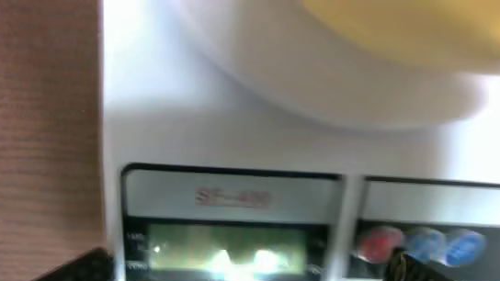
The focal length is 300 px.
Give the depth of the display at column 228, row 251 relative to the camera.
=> About 97 mm.
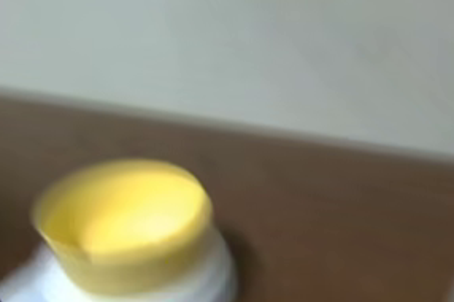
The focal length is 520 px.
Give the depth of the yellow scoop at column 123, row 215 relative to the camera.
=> About 418 mm.
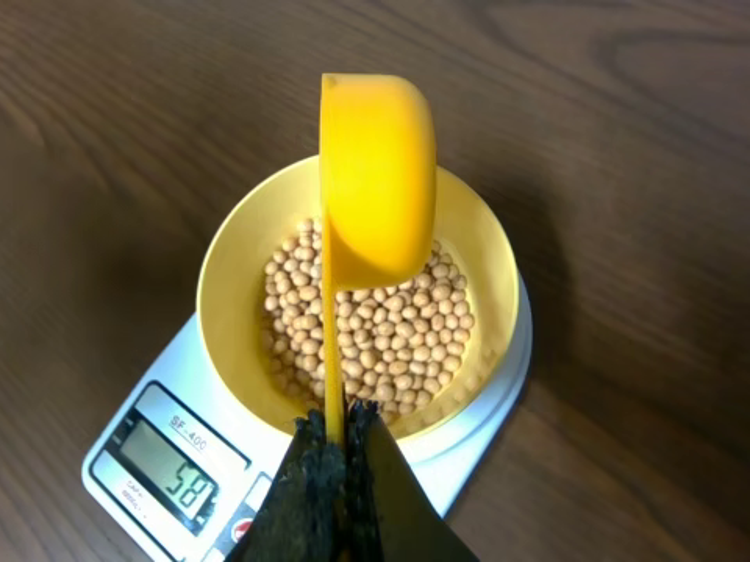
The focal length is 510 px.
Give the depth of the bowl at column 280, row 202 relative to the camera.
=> About 223 mm.
